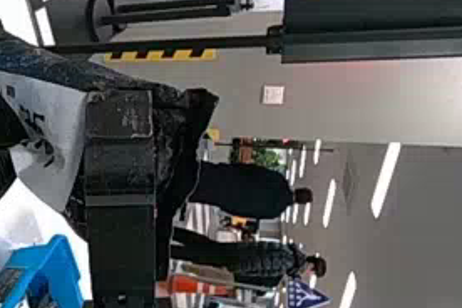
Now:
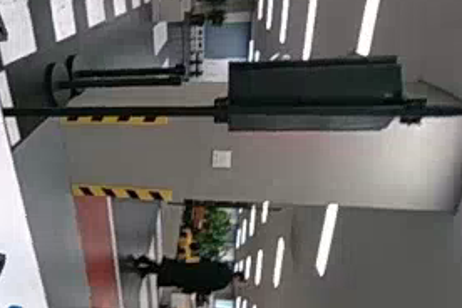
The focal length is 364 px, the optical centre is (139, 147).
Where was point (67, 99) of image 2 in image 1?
[110, 36]
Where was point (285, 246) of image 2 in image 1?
[337, 188]
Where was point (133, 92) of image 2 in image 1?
[178, 26]
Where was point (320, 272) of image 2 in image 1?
[375, 214]
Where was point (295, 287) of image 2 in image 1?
[346, 228]
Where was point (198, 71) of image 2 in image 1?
[248, 3]
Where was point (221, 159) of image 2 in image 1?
[273, 95]
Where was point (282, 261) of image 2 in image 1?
[333, 203]
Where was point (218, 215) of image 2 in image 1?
[266, 155]
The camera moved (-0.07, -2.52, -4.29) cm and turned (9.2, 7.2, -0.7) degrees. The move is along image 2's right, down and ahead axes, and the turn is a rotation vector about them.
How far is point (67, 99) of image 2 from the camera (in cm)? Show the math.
Same point in image 1: (110, 36)
Lens distortion: small
Corrected for the turn = (110, 36) rotated by (-9.2, -7.2, 0.7) degrees = (66, 95)
Disparity in y = 95 - 99 = -4 px, too small to triangulate
Estimated depth: about 275.8 cm
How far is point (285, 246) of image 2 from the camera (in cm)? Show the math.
Same point in image 1: (337, 188)
Lens distortion: small
Corrected for the turn = (337, 188) rotated by (-9.2, -7.2, 0.7) degrees = (285, 247)
Disparity in y = 247 - 246 = 1 px, too small to triangulate
Estimated depth: about 590.8 cm
